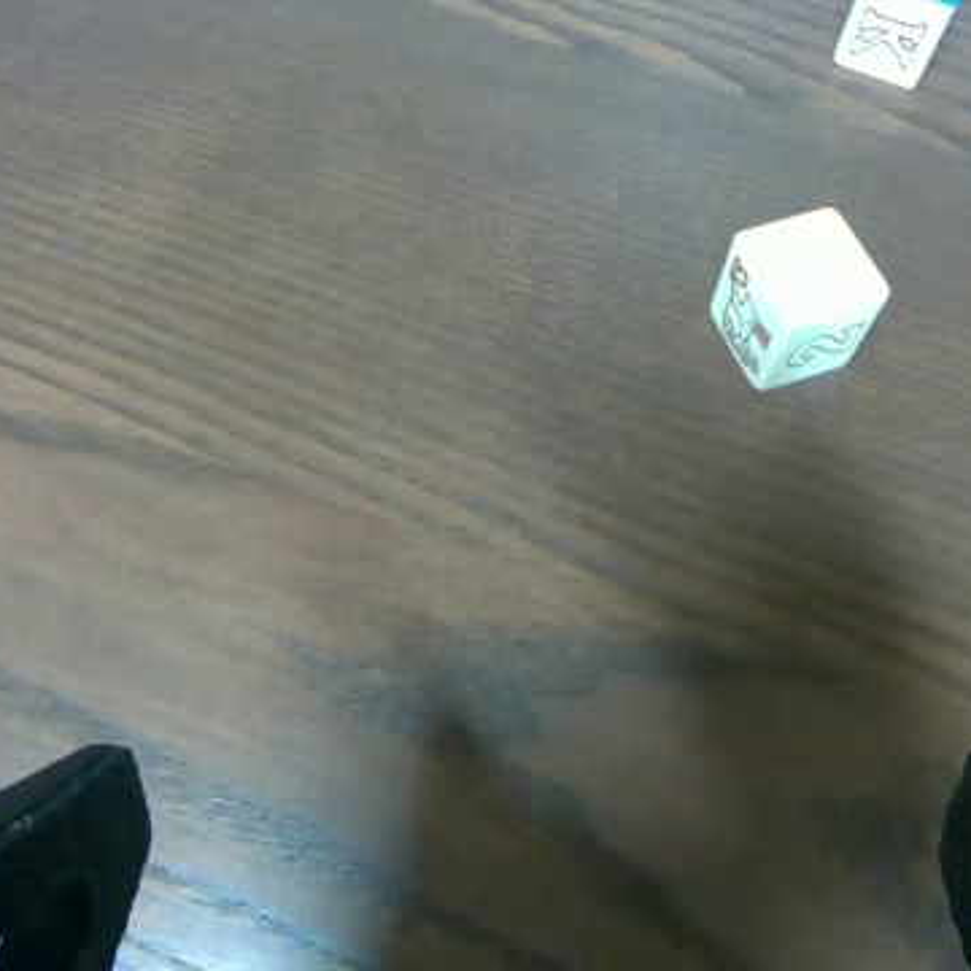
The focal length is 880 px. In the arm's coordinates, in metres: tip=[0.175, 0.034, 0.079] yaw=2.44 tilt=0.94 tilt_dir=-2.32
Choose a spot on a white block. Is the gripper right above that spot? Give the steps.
White block: pixel (805, 292)
Going straight down, the gripper lands at: (505, 864)
Gap right in the image ≈ 0.067 m
Gap up in the image ≈ 0.124 m
Image right, in the arm's axes = (cos(yaw), sin(yaw)) = (cos(2.44), sin(2.44)) = (-0.764, 0.645)
Image up, in the arm's axes = (-sin(yaw), cos(yaw)) = (-0.645, -0.764)
Move = gap right · image right + gap up · image up = 0.067 · (-0.764, 0.645) + 0.124 · (-0.645, -0.764) = (-0.131, -0.052) m
Goal = tip + move = (0.175, 0.034) + (-0.131, -0.052) = (0.044, -0.018) m
Length of the move = √((-0.131)² + (-0.052)²) = 0.141 m
Lined up (within 0.02 m)? 0.141 ≥ 0.02, so no
